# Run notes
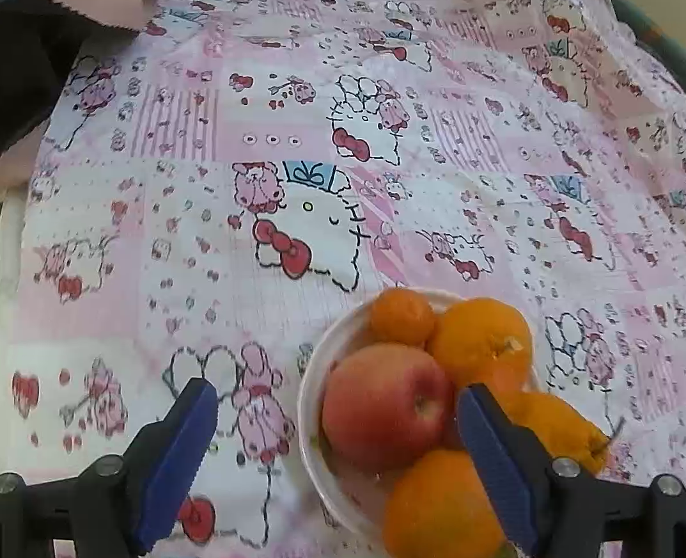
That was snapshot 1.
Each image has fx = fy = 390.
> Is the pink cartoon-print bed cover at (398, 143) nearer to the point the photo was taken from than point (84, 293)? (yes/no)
no
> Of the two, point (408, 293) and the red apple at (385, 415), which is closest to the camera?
the red apple at (385, 415)
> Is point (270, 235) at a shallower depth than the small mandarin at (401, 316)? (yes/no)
no
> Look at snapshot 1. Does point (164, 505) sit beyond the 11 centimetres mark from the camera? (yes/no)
no
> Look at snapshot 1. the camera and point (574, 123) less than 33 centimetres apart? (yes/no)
no
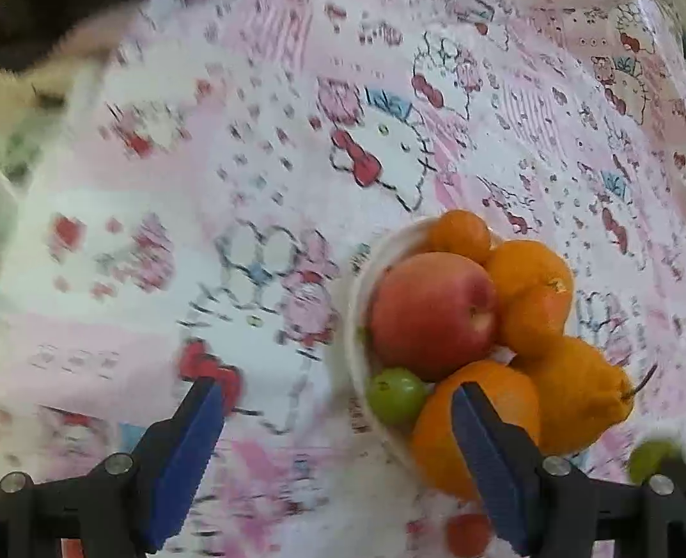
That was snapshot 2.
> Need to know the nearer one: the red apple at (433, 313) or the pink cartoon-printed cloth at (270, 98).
the red apple
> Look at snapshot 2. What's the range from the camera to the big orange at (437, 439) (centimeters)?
18.3 centimetres
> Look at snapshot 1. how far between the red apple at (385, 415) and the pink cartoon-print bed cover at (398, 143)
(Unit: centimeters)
30.2 centimetres
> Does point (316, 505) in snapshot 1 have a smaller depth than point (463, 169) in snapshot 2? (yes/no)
yes
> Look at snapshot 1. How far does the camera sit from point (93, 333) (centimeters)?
23.5 centimetres
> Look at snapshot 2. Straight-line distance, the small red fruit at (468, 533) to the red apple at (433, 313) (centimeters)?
15.4 centimetres
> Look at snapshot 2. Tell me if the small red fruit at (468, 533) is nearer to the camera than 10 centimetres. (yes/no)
no
